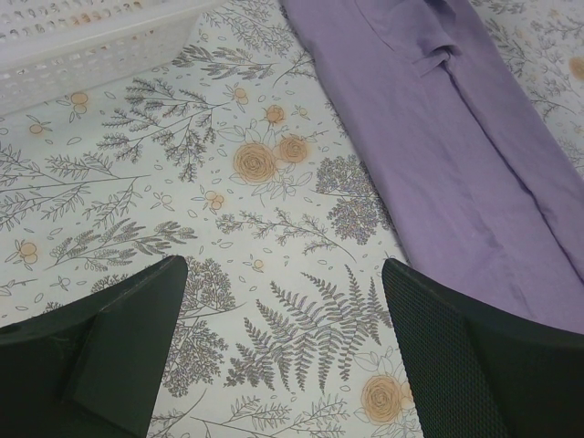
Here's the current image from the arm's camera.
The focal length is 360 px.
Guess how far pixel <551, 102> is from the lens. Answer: 461 millimetres.
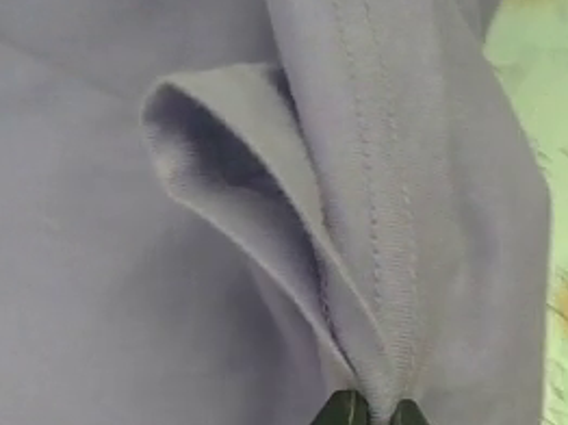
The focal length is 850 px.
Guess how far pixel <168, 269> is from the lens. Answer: 212 millimetres.
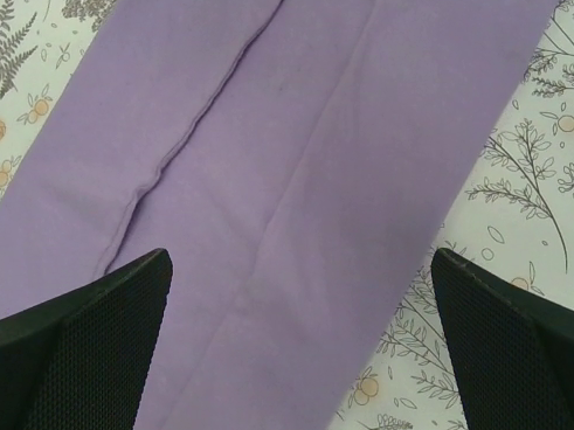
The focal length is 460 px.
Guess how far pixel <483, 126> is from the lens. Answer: 244 millimetres.
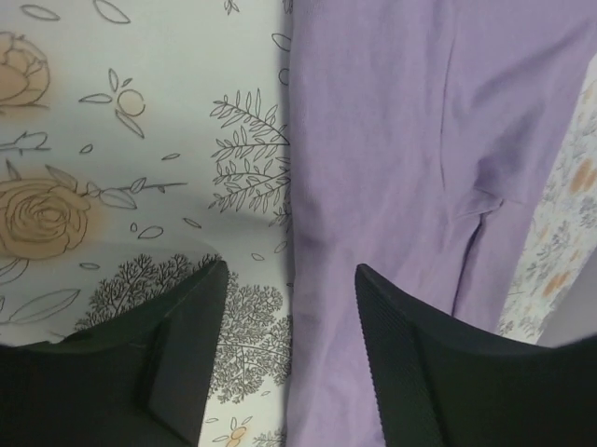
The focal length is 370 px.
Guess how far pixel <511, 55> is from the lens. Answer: 195 millimetres.
